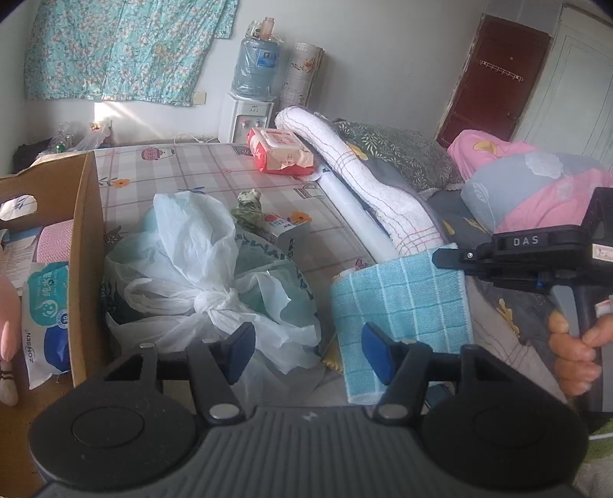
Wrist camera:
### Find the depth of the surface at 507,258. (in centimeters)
18.2 cm

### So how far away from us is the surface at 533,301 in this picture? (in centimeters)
42.9 cm

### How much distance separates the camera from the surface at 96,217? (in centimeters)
26.4 cm

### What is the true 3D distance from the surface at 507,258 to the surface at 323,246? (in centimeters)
28.5 cm

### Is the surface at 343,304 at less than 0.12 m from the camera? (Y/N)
N

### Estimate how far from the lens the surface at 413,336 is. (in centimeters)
24.1 cm

